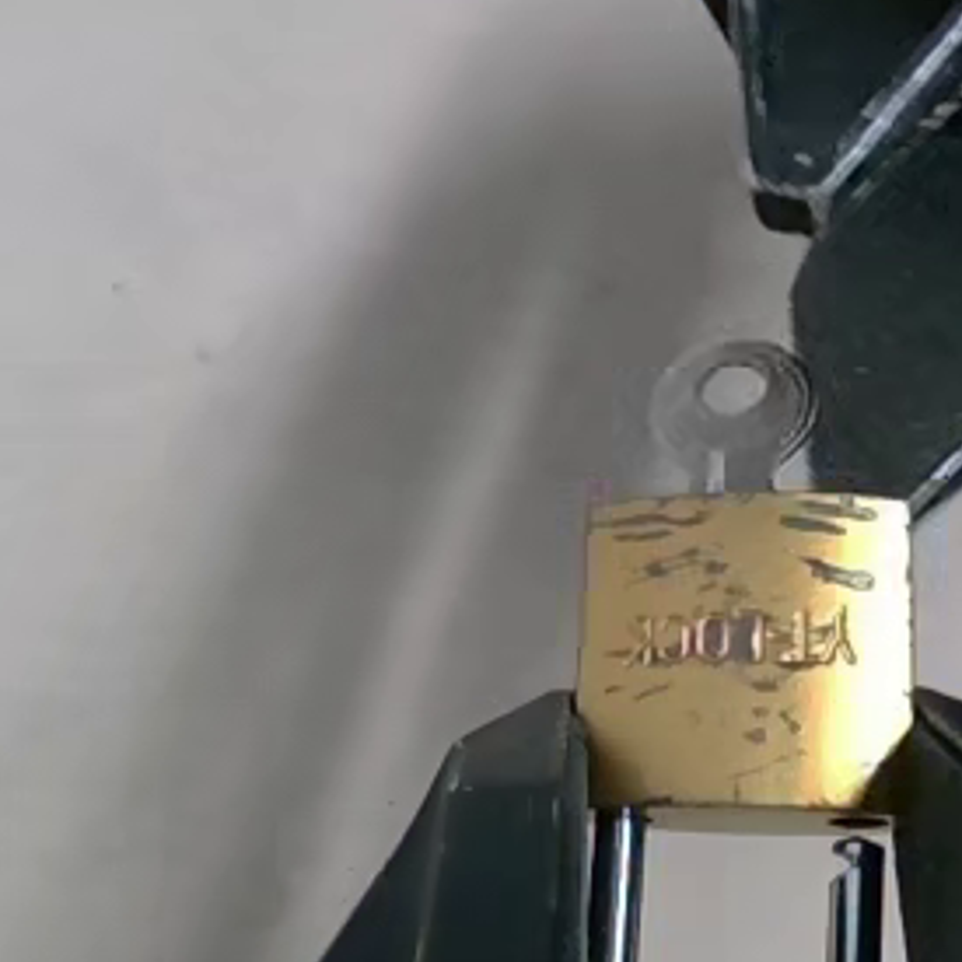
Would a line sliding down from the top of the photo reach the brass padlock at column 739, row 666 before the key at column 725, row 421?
no
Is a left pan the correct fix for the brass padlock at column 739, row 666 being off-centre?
no
